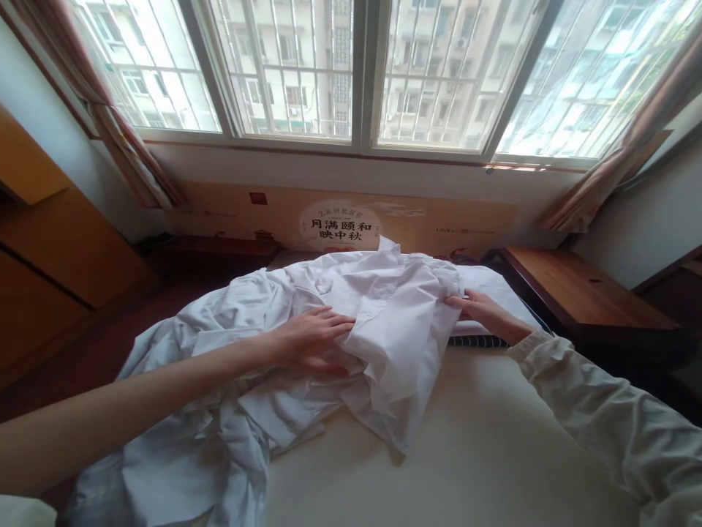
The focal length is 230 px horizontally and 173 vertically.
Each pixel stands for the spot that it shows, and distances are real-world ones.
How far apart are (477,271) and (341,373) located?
508 mm

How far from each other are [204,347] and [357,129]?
131.5 cm

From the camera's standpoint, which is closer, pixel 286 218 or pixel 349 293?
pixel 349 293

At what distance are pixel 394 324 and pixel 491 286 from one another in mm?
331

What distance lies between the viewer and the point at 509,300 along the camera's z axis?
19.97 inches

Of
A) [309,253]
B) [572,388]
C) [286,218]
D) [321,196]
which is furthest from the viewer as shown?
[309,253]

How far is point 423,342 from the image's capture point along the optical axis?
37.1 centimetres

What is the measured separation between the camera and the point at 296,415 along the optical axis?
335 millimetres

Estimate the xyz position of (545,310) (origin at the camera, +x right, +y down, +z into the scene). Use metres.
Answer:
(0.840, 0.269, 0.931)

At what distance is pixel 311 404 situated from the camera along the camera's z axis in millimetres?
346

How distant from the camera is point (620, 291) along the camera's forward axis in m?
1.01

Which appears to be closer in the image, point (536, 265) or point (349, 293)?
point (349, 293)

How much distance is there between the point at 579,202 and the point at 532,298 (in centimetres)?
80.2

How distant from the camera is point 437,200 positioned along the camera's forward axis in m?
1.41

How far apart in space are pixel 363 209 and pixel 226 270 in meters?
0.97

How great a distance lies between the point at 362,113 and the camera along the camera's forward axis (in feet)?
3.60

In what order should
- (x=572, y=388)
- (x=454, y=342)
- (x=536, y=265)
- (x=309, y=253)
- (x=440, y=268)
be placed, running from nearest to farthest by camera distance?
1. (x=572, y=388)
2. (x=454, y=342)
3. (x=440, y=268)
4. (x=536, y=265)
5. (x=309, y=253)

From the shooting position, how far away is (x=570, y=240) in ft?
4.36

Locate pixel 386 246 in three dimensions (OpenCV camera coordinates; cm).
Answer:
(10.3, -6.3, 66.4)

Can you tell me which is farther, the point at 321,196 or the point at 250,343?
the point at 321,196

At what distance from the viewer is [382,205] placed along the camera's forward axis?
4.399 feet

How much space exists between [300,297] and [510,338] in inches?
16.31

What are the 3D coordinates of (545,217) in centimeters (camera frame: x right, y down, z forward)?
(114.6, -35.8, 127.2)
